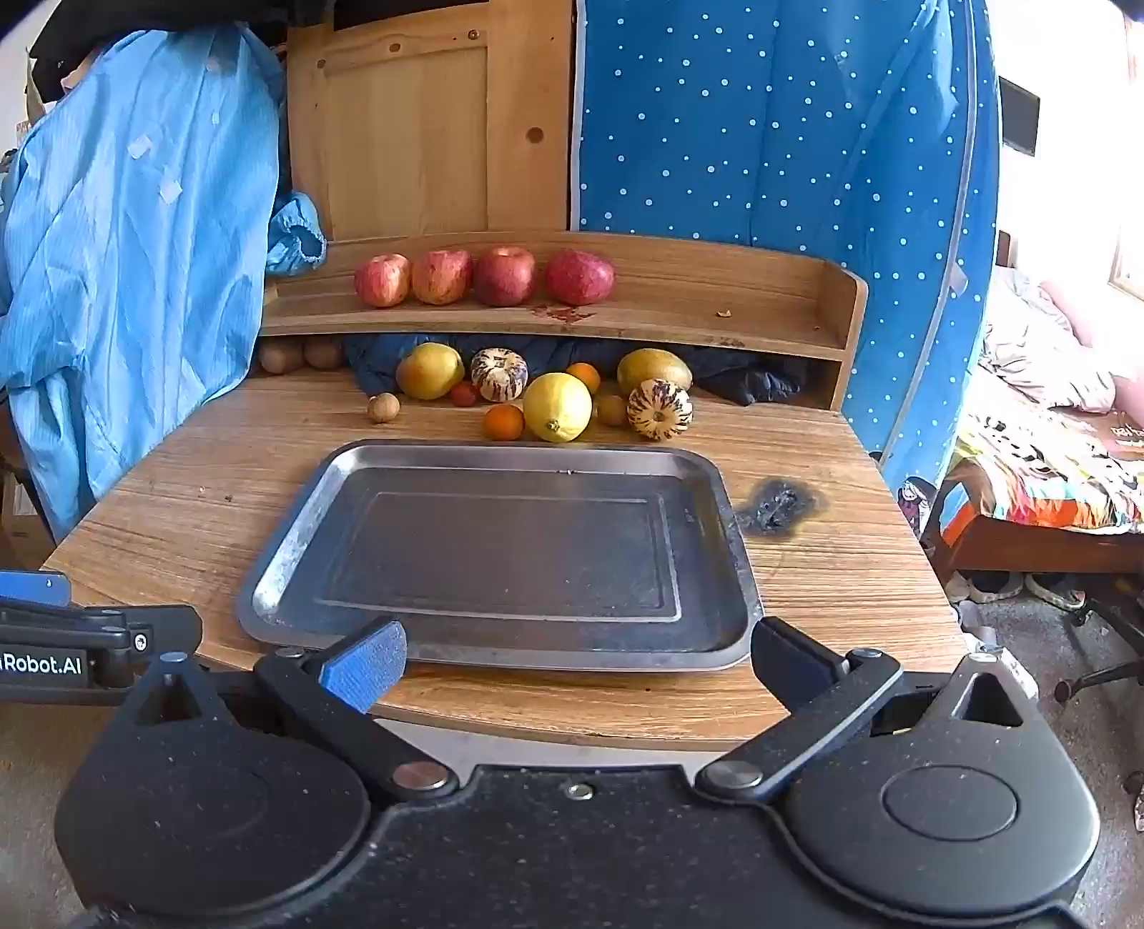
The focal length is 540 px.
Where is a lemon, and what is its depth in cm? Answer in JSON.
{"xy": [558, 408], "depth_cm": 41.0}
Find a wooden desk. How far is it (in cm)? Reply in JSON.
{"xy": [179, 501], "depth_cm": 36.3}
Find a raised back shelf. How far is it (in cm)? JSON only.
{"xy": [680, 286], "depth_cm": 55.2}
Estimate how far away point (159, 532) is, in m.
0.330
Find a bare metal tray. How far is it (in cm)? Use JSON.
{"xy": [287, 565], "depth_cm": 31.0}
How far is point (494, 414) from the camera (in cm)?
43.6
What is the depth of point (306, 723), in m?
0.065
